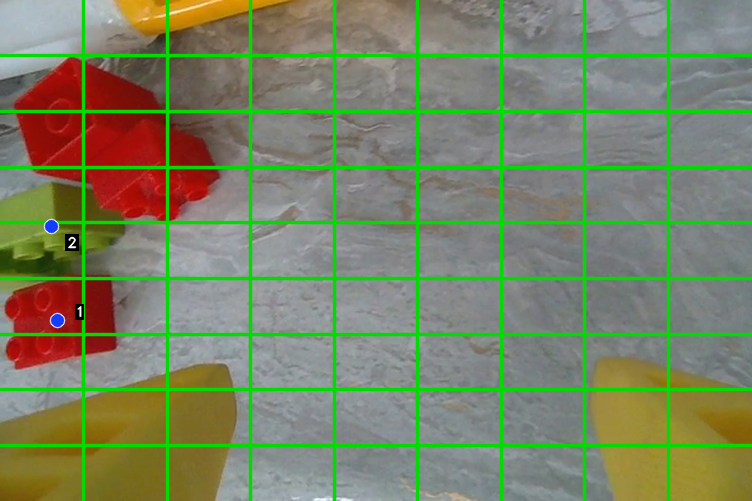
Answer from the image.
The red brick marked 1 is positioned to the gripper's left.
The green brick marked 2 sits 16.2 cm from the gripper's fingertips.
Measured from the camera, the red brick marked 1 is 19.0 cm away.
